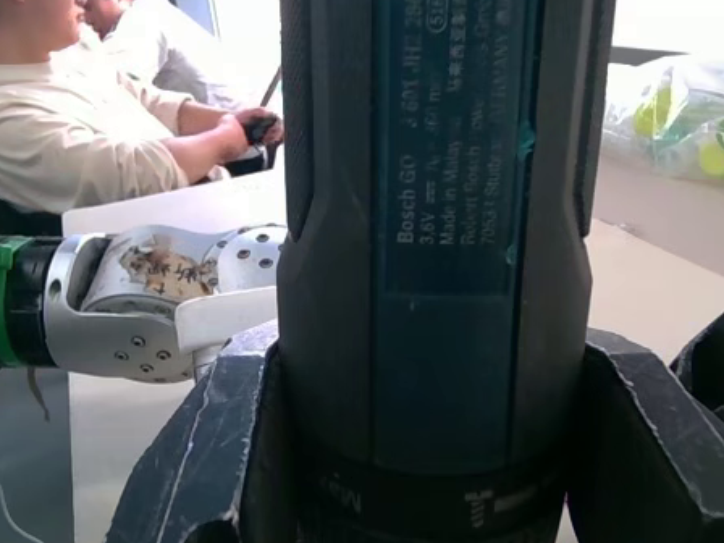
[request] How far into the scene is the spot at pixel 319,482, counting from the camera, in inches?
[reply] Around 3.0 inches
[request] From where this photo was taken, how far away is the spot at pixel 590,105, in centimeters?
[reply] Around 6.2 centimeters
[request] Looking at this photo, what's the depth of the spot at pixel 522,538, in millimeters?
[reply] Around 75 millimeters
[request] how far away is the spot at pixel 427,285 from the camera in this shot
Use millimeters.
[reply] Around 62 millimeters
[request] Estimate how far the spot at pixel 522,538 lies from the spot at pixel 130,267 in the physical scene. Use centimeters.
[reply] Around 21.3 centimeters
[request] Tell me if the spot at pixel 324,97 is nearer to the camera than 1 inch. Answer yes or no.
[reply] No
